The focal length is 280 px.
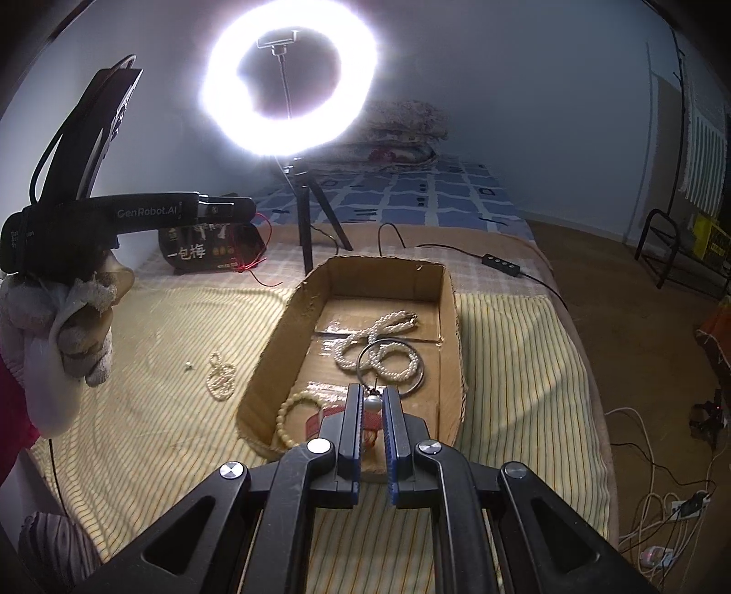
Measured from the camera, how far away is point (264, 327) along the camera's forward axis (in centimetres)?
37.1

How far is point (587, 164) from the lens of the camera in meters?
1.111

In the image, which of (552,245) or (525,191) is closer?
(552,245)

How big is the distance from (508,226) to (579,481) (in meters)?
0.613

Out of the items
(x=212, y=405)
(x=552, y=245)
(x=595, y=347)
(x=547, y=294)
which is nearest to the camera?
(x=212, y=405)

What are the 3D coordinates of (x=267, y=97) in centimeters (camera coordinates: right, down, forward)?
(-15.5, -34.0, 31.5)

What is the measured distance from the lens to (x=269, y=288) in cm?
44.3

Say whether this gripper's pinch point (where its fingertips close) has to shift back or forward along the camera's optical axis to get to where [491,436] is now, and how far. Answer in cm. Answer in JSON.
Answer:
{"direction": "forward", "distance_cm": 10.2}

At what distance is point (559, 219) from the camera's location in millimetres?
1411

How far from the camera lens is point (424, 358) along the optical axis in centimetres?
30.8

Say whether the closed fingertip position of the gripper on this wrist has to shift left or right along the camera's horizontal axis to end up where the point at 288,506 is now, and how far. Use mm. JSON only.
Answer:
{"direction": "left", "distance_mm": 19}

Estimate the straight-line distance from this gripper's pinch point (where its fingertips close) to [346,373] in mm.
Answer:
175

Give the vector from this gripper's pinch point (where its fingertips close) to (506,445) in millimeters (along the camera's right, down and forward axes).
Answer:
(130, 84, 94)

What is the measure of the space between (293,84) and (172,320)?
426mm

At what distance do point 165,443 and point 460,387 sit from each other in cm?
31.7

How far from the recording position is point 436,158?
1000mm

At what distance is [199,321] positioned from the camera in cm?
39.1

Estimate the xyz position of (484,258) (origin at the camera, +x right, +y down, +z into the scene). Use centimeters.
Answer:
(20.5, -10.4, 45.7)

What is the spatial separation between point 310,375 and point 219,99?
448mm

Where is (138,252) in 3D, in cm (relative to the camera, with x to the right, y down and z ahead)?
(-63.9, -18.2, 57.6)

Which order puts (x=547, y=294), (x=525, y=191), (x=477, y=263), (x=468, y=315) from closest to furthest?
(x=468, y=315), (x=547, y=294), (x=477, y=263), (x=525, y=191)

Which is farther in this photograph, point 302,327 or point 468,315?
point 468,315

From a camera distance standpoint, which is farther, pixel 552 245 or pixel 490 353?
pixel 552 245

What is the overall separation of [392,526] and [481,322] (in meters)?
0.262

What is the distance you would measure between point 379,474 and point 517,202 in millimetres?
1762

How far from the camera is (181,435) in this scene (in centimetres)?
24.6

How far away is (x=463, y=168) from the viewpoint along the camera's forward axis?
1162 mm
